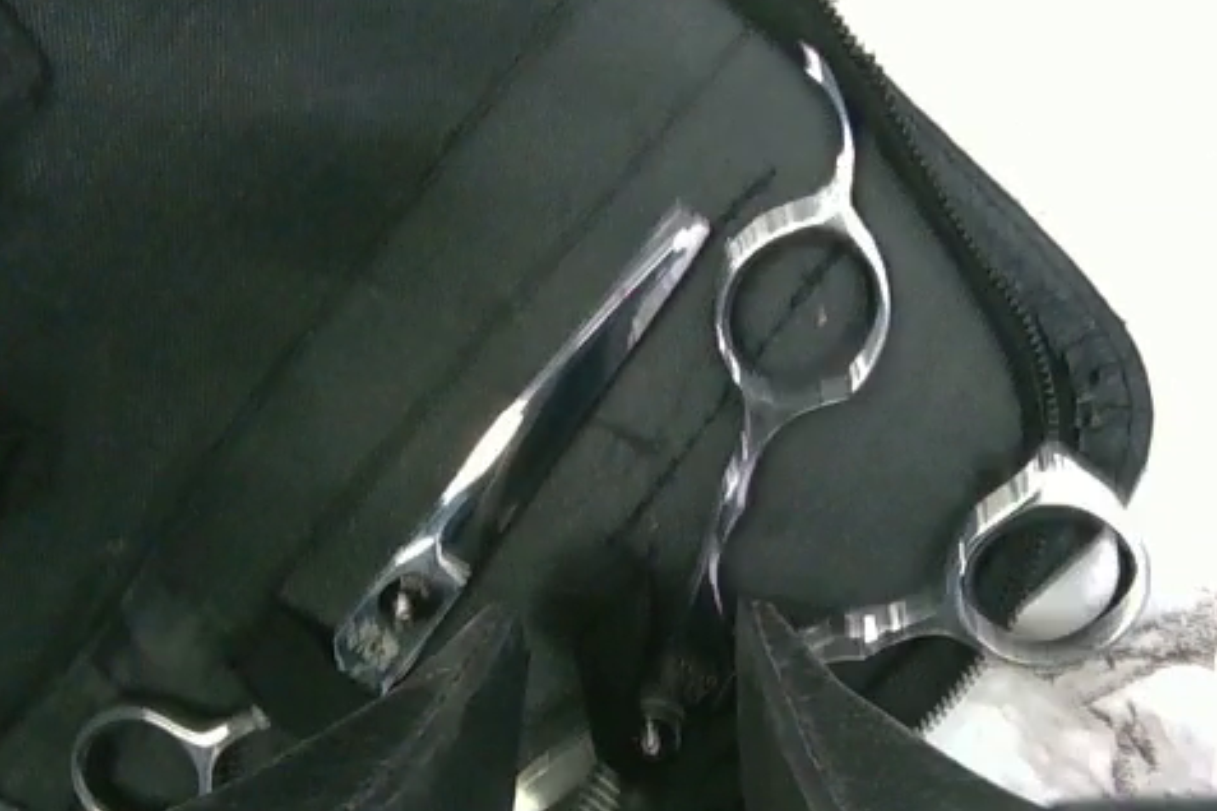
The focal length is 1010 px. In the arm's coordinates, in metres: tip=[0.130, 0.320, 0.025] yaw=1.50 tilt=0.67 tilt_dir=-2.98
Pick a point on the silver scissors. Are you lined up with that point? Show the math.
Silver scissors: at (1054, 480)
Spot straight below the gripper: (633, 620)
Error right in the picture: about 0.061 m
Error up in the picture: about 0.023 m
Picture right, in the arm's axes = (cos(yaw), sin(yaw)) = (cos(1.50), sin(1.50)) = (0.071, 0.997)
Picture up, in the arm's axes = (-sin(yaw), cos(yaw)) = (-0.997, 0.071)
Move = error right * picture right + error up * picture up = 0.061 * (0.071, 0.997) + 0.023 * (-0.997, 0.071) = (-0.019, 0.062) m
New position = tip + move = (0.130, 0.320) + (-0.019, 0.062) = (0.111, 0.382) m
Distance to move = sqrt((-0.019)^2 + 0.062^2) = 0.065 m
Lined up (within 0.02 m)? 0.065 >= 0.02, so no
